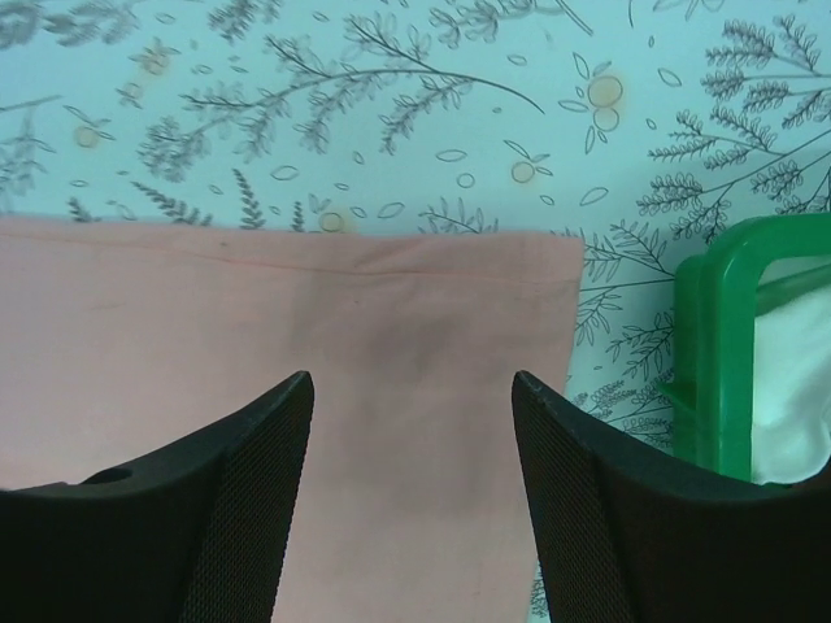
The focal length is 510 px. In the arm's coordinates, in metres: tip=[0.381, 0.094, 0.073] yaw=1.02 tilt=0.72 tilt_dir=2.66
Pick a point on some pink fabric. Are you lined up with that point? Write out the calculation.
Pink fabric: at (146, 330)
Spot straight below the gripper: (421, 339)
Error right in the image ≈ -0.119 m
Error up in the image ≈ 0.002 m
Image right, in the arm's axes = (cos(yaw), sin(yaw)) = (cos(1.02), sin(1.02)) = (0.523, 0.852)
Image up, in the arm's axes = (-sin(yaw), cos(yaw)) = (-0.852, 0.523)
Move = error right · image right + error up · image up = -0.119 · (0.523, 0.852) + 0.002 · (-0.852, 0.523) = (-0.064, -0.100) m
Target = tip + move = (0.381, 0.094) + (-0.064, -0.100) = (0.317, -0.006) m
Length of the move = √((-0.064)² + (-0.100)²) = 0.119 m
Lined up (within 0.02 m)? 0.119 ≥ 0.02, so no
